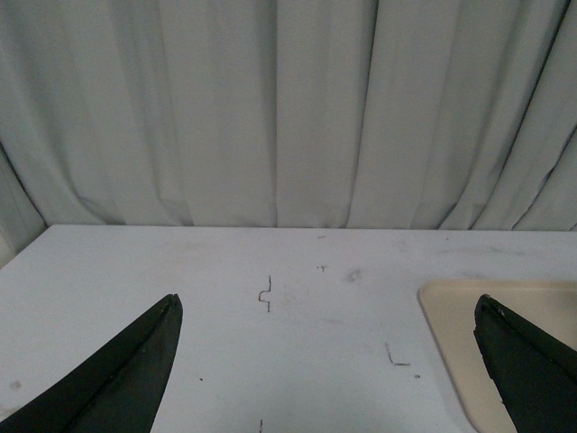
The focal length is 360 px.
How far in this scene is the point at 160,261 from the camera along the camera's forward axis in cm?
53.9

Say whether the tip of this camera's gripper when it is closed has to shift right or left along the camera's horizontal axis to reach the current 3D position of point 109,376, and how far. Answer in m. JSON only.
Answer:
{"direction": "left", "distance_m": 0.043}

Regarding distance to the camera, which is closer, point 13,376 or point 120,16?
point 13,376

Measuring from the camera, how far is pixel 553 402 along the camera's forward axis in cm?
7.4

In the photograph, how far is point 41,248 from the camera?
0.566 meters

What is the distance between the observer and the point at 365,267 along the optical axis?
1.736ft

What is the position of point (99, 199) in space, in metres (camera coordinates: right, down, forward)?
(-0.309, -0.036, 0.585)

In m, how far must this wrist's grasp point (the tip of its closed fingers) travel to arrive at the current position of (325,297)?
0.384

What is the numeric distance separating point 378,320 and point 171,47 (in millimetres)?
419

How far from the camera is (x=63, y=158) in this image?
0.541m

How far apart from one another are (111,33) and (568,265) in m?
0.706

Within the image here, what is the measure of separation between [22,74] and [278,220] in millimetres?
404

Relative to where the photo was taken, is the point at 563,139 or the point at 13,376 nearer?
the point at 13,376

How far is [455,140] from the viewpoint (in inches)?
20.26

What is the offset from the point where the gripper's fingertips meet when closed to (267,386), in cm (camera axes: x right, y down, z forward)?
(-3.0, 14.6, 26.2)

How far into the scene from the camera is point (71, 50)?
44.5 centimetres

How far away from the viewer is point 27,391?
1.173 feet

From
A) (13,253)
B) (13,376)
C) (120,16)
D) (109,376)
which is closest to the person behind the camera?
(109,376)

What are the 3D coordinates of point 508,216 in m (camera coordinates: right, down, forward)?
(0.364, -0.009, 0.591)

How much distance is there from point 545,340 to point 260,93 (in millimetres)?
447

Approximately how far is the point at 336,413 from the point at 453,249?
0.343m

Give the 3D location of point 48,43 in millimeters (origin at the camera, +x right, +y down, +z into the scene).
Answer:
(-302, -224, 449)

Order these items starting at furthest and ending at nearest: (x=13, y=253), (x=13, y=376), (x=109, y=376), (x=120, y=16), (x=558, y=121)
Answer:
(x=13, y=253) > (x=558, y=121) > (x=120, y=16) > (x=13, y=376) > (x=109, y=376)

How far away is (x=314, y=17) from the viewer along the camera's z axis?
1.361ft

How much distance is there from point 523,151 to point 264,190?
38.0 centimetres

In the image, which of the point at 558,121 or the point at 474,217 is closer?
the point at 558,121

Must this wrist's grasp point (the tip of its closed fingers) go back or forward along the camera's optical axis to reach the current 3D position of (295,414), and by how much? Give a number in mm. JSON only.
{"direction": "forward", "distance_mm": 237}
